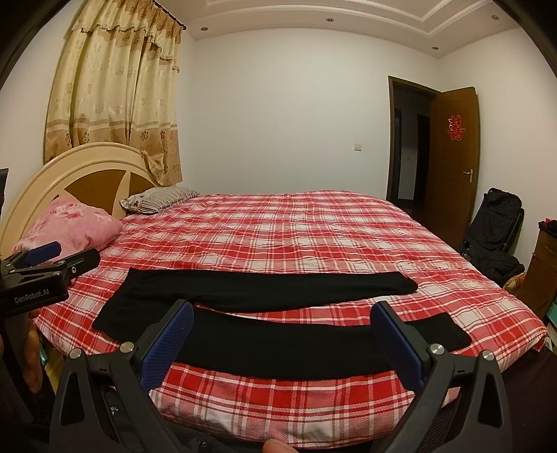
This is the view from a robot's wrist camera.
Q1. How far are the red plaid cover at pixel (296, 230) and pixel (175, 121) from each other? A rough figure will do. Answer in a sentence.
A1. The distance separating the red plaid cover at pixel (296, 230) and pixel (175, 121) is roughly 1.8 m.

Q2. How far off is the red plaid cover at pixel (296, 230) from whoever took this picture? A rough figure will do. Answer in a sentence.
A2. In this image, the depth of the red plaid cover at pixel (296, 230) is roughly 0.9 m.

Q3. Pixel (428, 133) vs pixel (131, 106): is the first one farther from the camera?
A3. yes

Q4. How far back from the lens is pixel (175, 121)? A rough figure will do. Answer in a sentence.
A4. The depth of pixel (175, 121) is 1.7 m.

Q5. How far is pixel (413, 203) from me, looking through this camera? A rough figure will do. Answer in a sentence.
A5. The camera depth at pixel (413, 203) is 3.8 m.

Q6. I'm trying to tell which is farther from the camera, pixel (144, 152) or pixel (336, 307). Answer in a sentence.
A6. Comparing pixel (336, 307) and pixel (144, 152), the more distant object is pixel (144, 152).

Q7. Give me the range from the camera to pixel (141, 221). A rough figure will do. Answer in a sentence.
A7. From the viewpoint of this photo, pixel (141, 221) is 1.1 m away.

